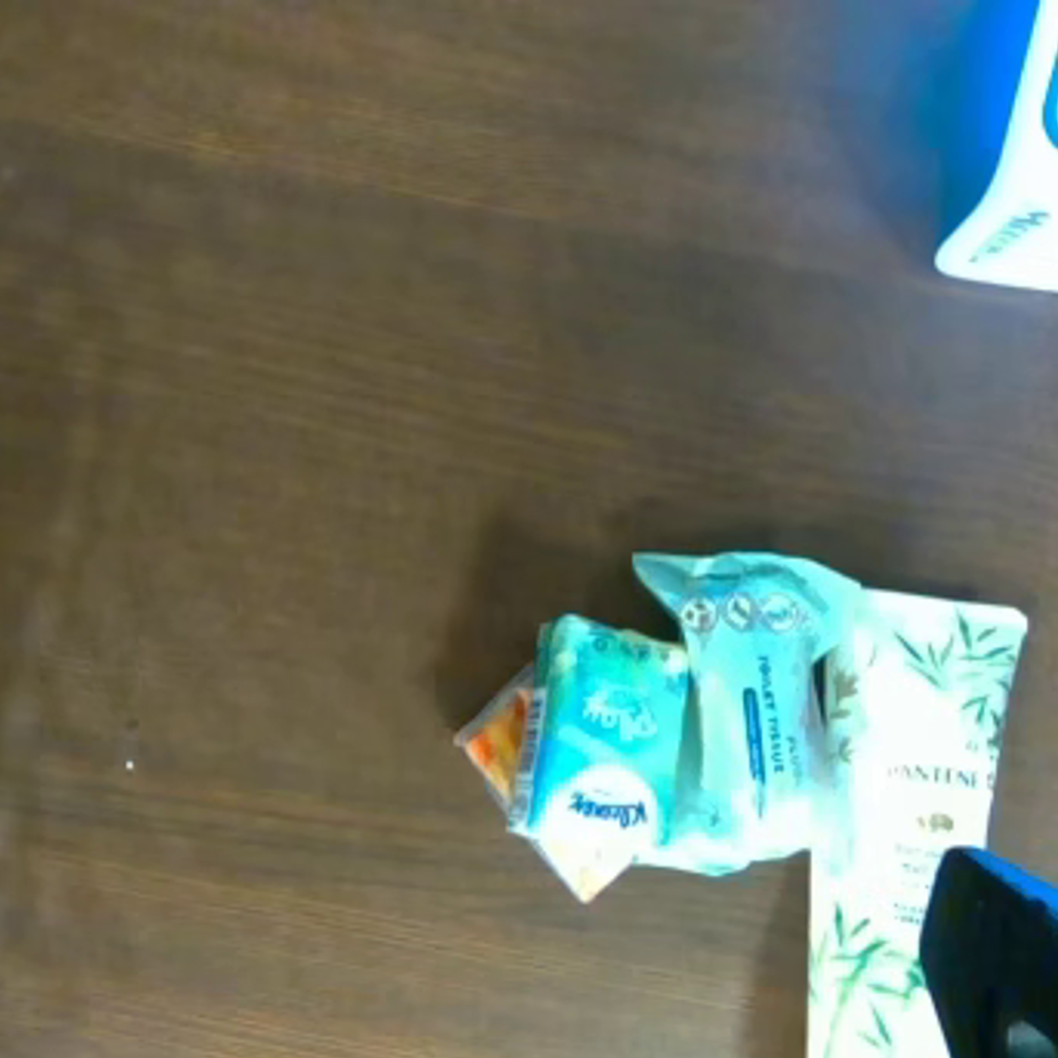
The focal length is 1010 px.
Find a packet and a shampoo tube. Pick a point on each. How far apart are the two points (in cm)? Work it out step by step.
Packet: pixel (760, 606), depth ≈ 35.4 cm
Shampoo tube: pixel (923, 661), depth ≈ 37.1 cm
Difference in the image plane ≈ 7.0 cm
Depth difference = 37.1 - 35.4 = 1.7 cm
Total distance = √(difference in the image plane² + depth difference²) = √(7.0² + 1.7²) = 7.2 cm
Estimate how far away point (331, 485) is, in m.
0.394
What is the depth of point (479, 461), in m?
0.396
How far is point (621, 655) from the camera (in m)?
0.345
